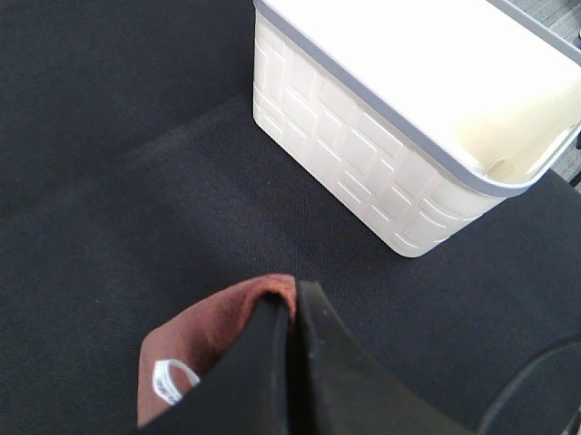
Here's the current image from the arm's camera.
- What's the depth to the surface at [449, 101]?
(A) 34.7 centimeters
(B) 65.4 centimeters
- (B)
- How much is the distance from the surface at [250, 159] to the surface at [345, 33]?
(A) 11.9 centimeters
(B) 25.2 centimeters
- (B)
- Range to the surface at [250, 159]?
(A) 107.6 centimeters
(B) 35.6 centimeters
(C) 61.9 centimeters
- (C)
